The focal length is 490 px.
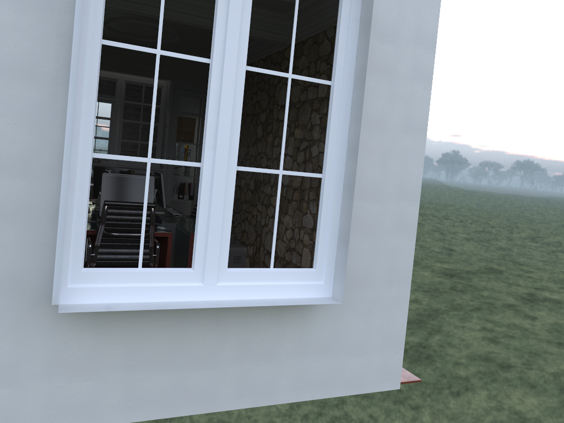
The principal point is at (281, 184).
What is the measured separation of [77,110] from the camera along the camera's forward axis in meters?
2.29

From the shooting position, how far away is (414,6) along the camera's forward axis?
3.19m

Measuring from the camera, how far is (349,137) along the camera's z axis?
9.45 ft

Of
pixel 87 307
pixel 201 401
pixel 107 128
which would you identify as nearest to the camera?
pixel 87 307

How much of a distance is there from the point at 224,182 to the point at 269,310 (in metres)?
0.86

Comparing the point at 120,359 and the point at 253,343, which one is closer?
the point at 120,359

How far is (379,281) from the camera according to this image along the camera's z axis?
323cm

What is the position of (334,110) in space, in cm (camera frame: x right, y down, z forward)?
(31, -43, 286)

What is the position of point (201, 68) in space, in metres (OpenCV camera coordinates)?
(-1.34, -1.93, 8.08)

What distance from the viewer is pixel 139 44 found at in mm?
7106

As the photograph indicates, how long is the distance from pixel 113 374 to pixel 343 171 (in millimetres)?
1687

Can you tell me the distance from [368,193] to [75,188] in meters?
1.75

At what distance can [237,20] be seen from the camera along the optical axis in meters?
2.57

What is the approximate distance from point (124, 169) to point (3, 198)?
154 inches

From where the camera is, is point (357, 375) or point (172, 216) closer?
point (357, 375)

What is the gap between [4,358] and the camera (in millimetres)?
2360

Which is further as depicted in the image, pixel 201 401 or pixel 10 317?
pixel 201 401

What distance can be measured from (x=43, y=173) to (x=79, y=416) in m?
1.26

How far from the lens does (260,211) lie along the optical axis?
5880 mm

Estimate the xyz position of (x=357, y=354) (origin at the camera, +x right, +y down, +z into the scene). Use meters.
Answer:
(0.49, 1.12, 3.20)

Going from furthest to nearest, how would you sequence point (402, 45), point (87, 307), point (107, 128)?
point (107, 128) → point (402, 45) → point (87, 307)

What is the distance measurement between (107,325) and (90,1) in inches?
63.4

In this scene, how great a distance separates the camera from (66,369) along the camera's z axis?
248 centimetres
